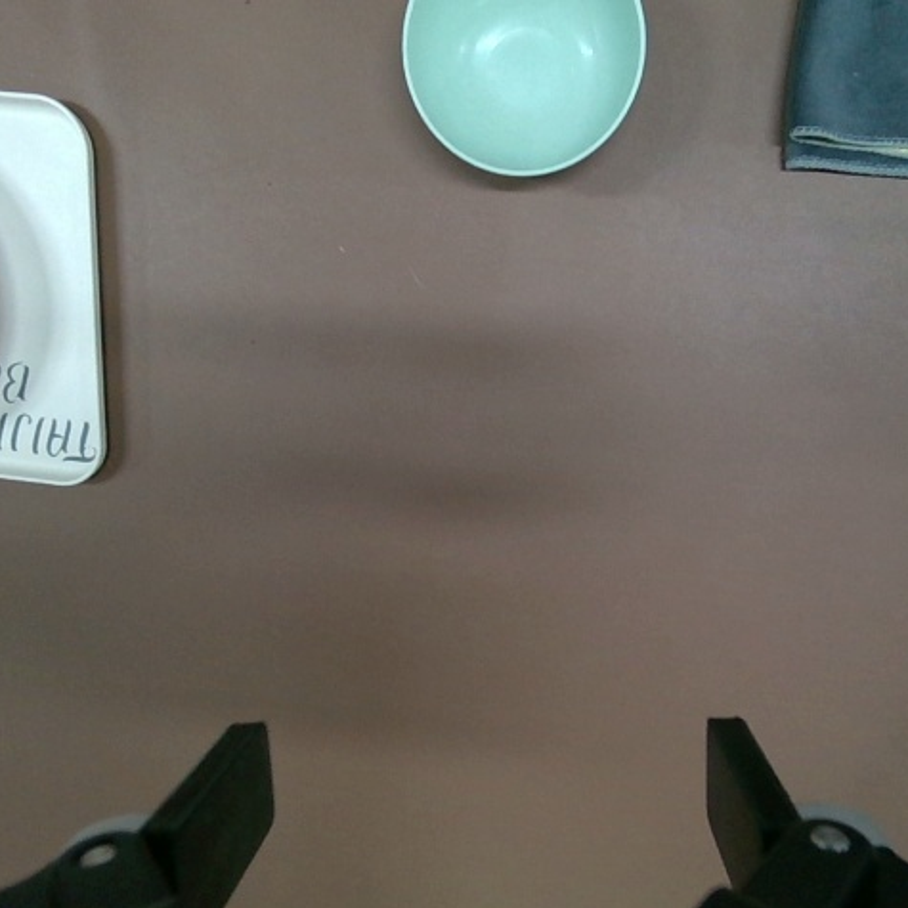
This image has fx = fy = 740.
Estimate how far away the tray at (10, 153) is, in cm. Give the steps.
Real span ≈ 25.9 cm
Edge pixels: (14, 94), (14, 478)
Span in pixels = 478 − 94 = 384 px
Distance from the camera = focal length × real span ÷ span in pixels = 740 × 25.9 ÷ 384 = 49.9 cm
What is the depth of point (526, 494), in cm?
48.5
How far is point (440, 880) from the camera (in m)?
0.564
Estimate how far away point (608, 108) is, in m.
0.411
